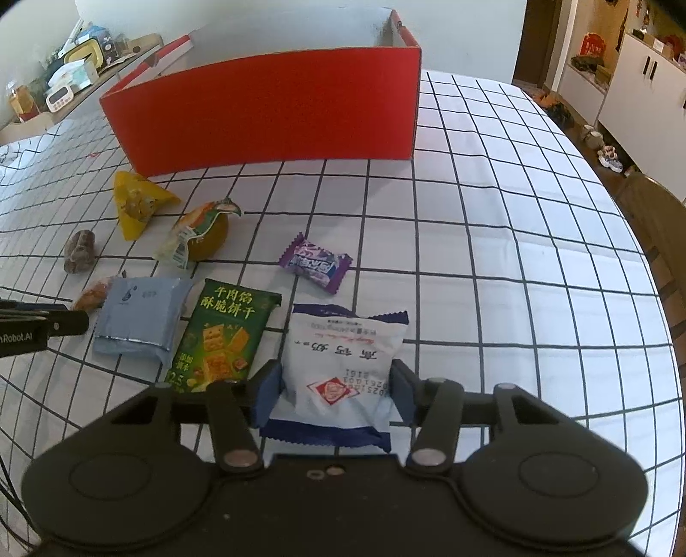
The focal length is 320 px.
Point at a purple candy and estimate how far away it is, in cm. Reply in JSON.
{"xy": [315, 264], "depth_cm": 19.8}
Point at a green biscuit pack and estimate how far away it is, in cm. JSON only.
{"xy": [223, 338], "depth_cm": 17.3}
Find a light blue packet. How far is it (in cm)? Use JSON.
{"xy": [137, 317], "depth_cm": 17.5}
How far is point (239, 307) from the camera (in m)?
0.182
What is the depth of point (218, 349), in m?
0.169
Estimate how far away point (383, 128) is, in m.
0.233
